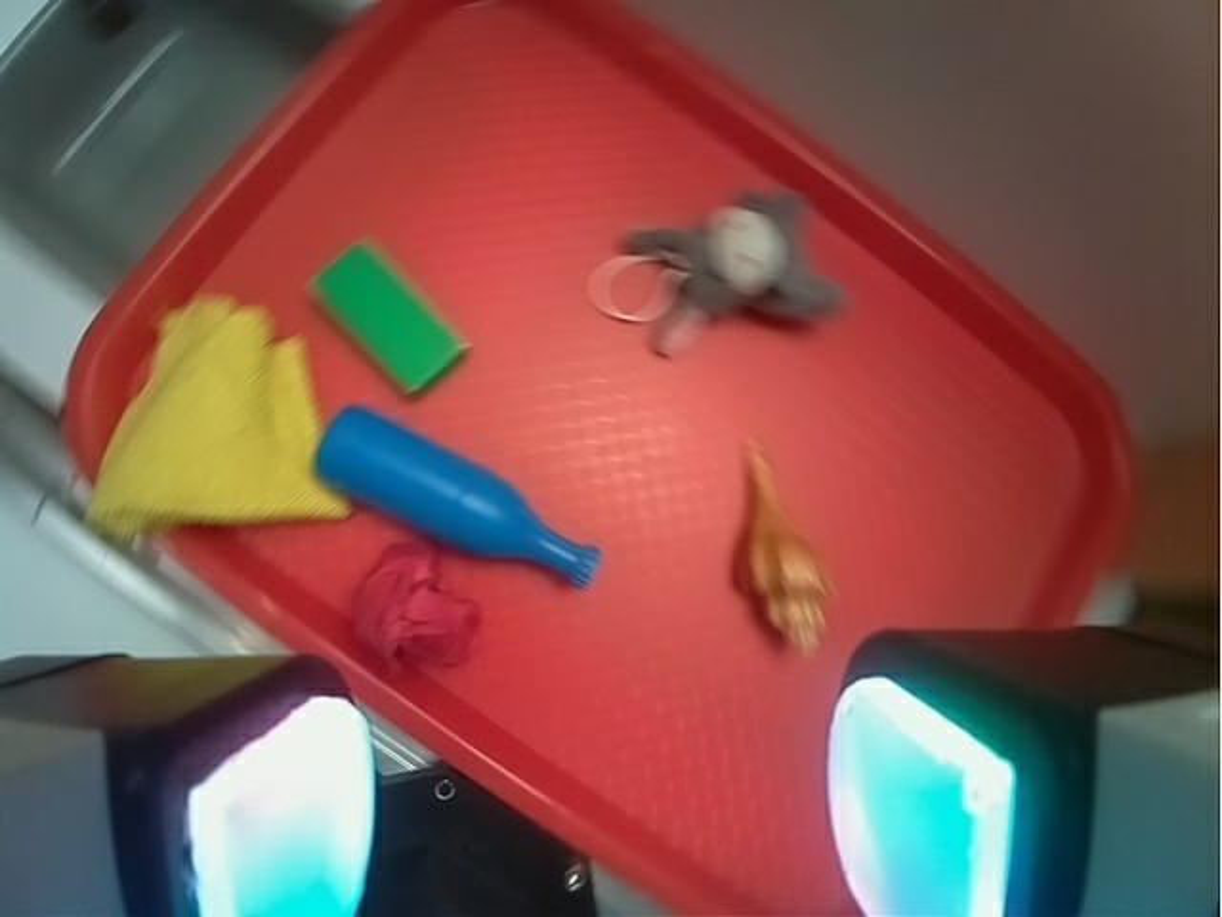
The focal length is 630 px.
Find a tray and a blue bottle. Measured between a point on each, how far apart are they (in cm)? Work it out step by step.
Tray: pixel (917, 383), depth ≈ 31.7 cm
Blue bottle: pixel (442, 493), depth ≈ 25.4 cm
Difference across the image ≈ 23.5 cm
Depth difference = 31.7 - 25.4 = 6.3 cm
Distance = √(difference across the image² + depth difference²) = √(23.5² + 6.3²) = 24.3 cm
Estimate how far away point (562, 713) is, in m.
0.276
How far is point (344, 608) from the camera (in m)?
0.269
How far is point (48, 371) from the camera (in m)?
0.275
